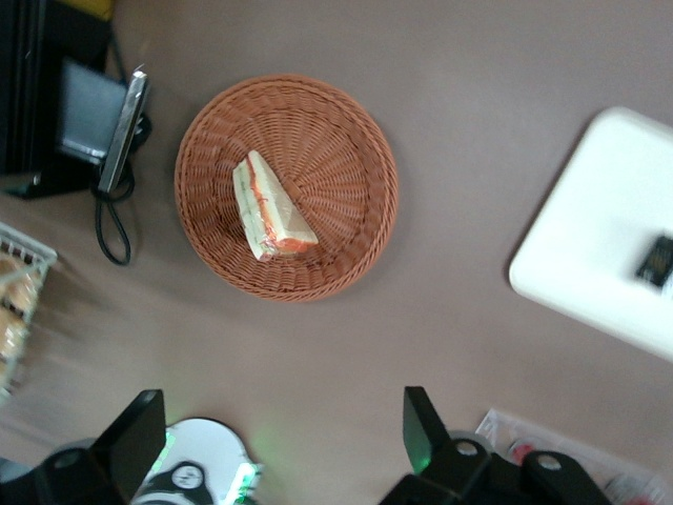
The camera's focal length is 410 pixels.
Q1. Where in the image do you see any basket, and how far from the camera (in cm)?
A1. 338,137, 55.1 centimetres

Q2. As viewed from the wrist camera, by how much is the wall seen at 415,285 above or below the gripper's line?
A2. No wall in this image.

